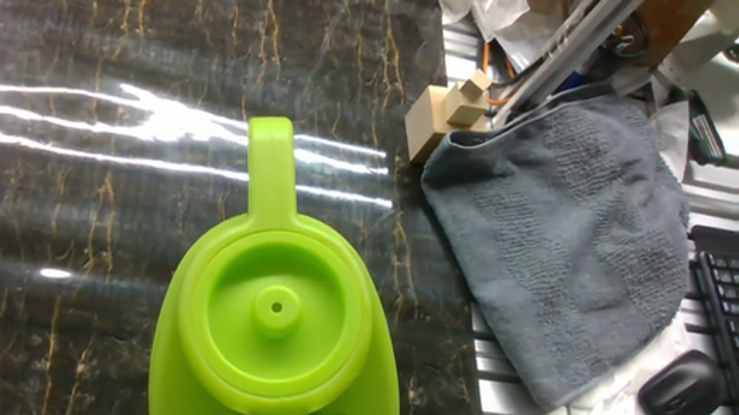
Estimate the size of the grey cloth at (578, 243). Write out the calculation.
Real size: about 27.3 cm
Endpoints: (517, 119), (632, 354)
Apparent size = sqrt((632 - 517)^2 + (354 - 119)^2) = 262 px
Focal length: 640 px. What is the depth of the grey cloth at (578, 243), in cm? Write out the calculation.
Distance = focal length * real size / apparent size = 640 * 27.3 / 262 = 66.7 cm
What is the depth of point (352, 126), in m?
0.704
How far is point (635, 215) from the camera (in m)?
0.704
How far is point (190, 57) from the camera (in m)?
0.681
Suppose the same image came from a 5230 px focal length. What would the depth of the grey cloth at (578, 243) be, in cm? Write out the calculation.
Distance = focal length * real size / apparent size = 5230 * 27.3 / 262 = 545.0 cm
